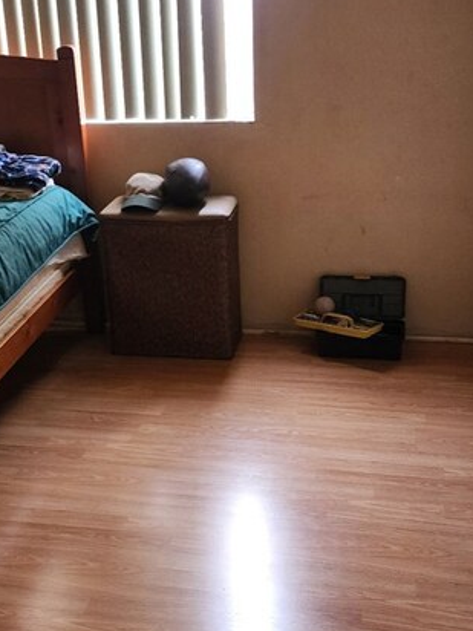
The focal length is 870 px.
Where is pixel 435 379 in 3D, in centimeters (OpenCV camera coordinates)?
(68, 22, 309)

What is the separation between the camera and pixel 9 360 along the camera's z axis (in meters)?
2.65

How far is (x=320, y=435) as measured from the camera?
2.74 m

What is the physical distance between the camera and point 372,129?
10.5 feet

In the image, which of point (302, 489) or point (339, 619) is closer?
point (339, 619)

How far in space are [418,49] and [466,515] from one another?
1.62 metres

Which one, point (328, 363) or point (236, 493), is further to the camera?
point (328, 363)

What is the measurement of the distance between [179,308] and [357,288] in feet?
2.23

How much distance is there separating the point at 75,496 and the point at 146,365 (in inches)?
35.1

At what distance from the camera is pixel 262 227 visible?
3.37 meters

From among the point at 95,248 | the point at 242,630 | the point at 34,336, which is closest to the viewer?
the point at 242,630

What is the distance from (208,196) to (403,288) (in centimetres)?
80

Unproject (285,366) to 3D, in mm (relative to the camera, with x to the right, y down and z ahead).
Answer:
(175, 189, 3219)

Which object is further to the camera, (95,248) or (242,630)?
(95,248)

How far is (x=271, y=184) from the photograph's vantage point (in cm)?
331

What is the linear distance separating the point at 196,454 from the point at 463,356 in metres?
1.17

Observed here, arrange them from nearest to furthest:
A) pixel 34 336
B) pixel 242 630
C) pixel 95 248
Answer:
pixel 242 630, pixel 34 336, pixel 95 248

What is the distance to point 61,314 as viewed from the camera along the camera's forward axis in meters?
3.60

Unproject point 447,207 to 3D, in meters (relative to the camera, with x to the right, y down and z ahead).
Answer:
(0.76, -0.39, 3.24)

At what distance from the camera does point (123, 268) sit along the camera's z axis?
3164 millimetres

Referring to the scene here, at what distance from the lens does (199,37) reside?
318cm

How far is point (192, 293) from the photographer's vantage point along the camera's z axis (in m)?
3.17

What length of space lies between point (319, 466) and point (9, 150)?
1.73m
